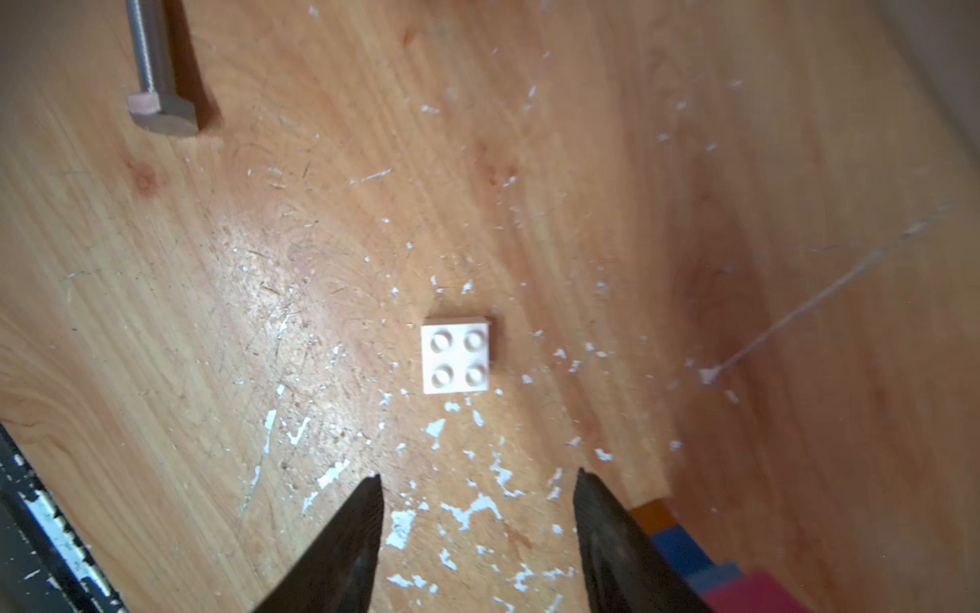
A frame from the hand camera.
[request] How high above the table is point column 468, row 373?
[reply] Its height is 2.2 cm.
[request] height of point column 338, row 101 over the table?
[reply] Its height is 0.0 cm.
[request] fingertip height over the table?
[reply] The tips are 9.3 cm up.
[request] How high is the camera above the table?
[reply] The camera is at 18.1 cm.
